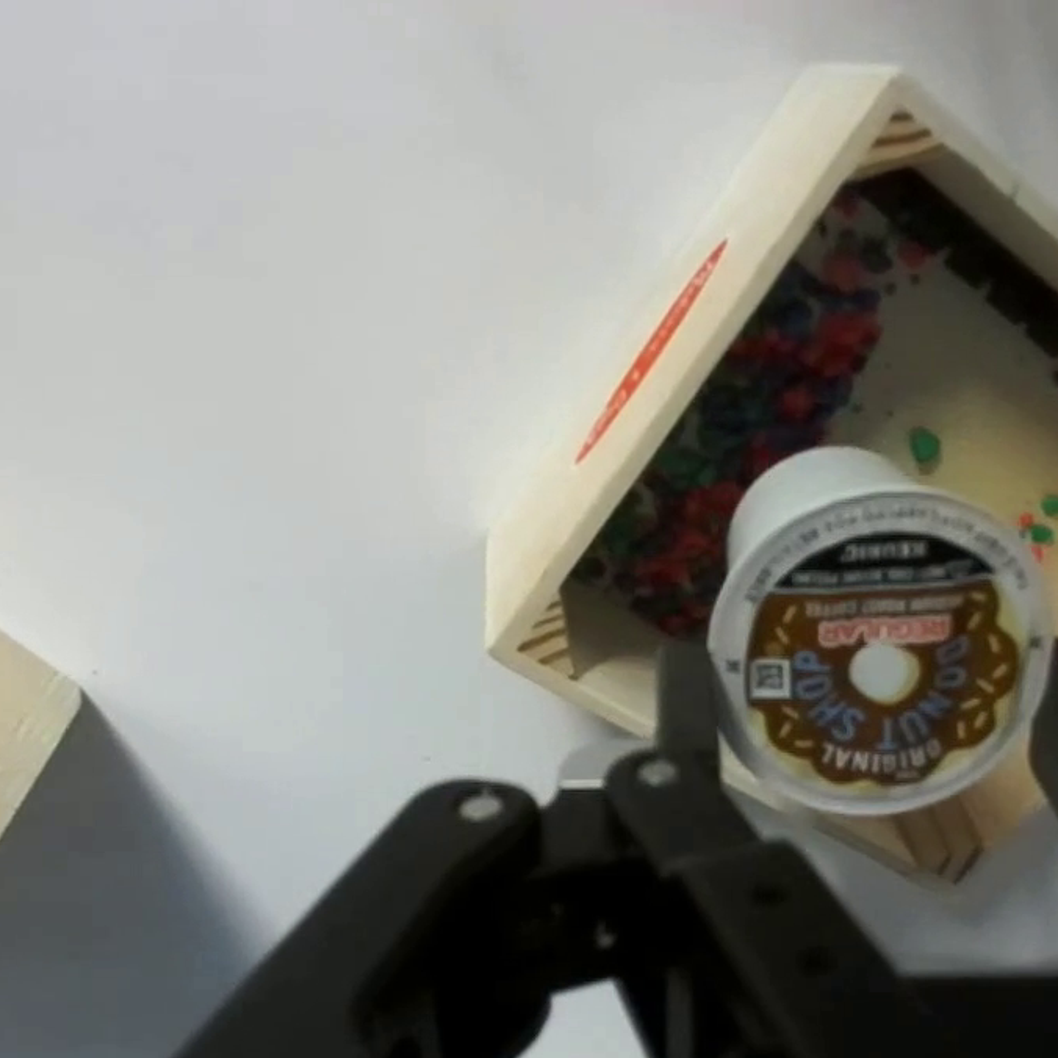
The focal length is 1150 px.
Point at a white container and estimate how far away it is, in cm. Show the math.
Pixel: (880, 620)
Edges: (846, 813), (912, 483)
Size in pixels = sqrt((912 - 846)^2 + (813 - 483)^2) = 337 px
Physical size ≈ 5.4 cm
Depth = focal length * physical size / size in pixels = 1150 * 5.4 / 337 = 18.4 cm
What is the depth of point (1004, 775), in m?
0.274
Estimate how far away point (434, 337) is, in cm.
26.4
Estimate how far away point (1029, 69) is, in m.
0.258
